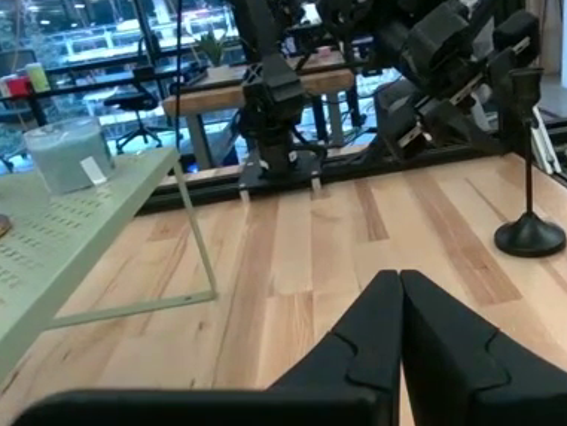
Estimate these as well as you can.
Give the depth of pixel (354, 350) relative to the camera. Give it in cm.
7 cm.
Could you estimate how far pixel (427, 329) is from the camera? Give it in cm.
8 cm.
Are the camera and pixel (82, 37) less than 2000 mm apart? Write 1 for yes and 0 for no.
0
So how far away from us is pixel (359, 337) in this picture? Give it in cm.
7 cm.
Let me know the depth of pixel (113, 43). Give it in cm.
412 cm.
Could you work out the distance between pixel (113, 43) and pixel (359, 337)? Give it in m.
4.48 m.
